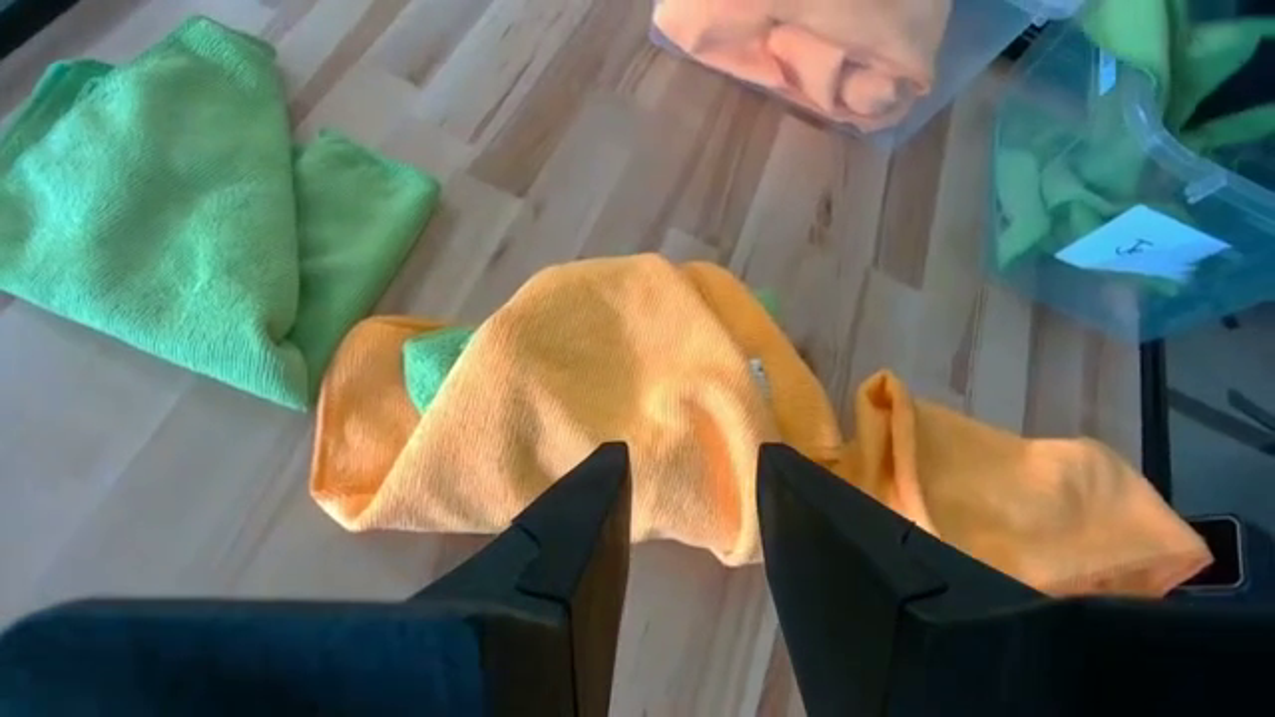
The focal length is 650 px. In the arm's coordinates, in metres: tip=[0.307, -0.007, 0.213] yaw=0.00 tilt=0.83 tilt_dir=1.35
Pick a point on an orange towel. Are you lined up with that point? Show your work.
Orange towel: pixel (596, 379)
Where the gripper would land if lowered straight down: (551, 607)
Gap right in the image ≈ 0.008 m
Gap up in the image ≈ 0.096 m
Image right, in the arm's axes = (cos(yaw), sin(yaw)) = (cos(0.00), sin(0.00)) = (1.000, 0.000)
Image up, in the arm's axes = (-sin(yaw), cos(yaw)) = (0.000, 1.000)
Move = gap right * image right + gap up * image up = 0.008 * (1.000, 0.000) + 0.096 * (0.000, 1.000) = (0.008, 0.096) m
Goal = tip + move = (0.307, -0.007) + (0.008, 0.096) = (0.315, 0.089) m
Distance to move = sqrt(0.008^2 + 0.096^2) = 0.096 m
Lined up (within 0.02 m)? 0.096 >= 0.02, so no
